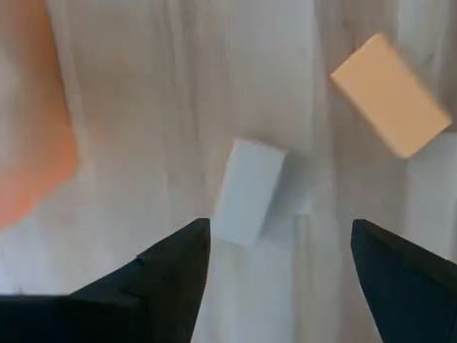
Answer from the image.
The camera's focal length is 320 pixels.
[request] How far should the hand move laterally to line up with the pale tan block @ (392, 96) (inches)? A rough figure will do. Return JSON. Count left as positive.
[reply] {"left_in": -2}
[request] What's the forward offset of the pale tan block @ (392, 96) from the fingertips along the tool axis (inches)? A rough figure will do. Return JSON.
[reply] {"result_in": 3}
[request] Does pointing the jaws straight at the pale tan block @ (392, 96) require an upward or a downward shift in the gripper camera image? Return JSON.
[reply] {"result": "up"}
